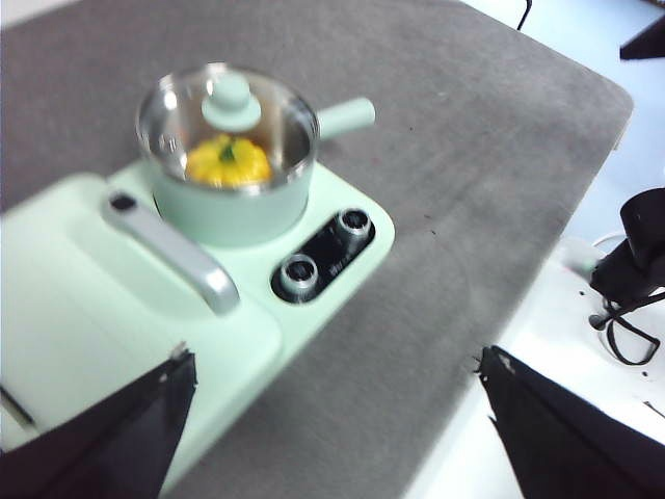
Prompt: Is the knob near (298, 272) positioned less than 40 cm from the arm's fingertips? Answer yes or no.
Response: yes

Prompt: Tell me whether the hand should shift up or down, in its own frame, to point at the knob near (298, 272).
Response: down

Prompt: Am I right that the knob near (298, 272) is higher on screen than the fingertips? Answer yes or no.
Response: yes

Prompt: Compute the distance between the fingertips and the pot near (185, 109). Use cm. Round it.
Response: 37 cm

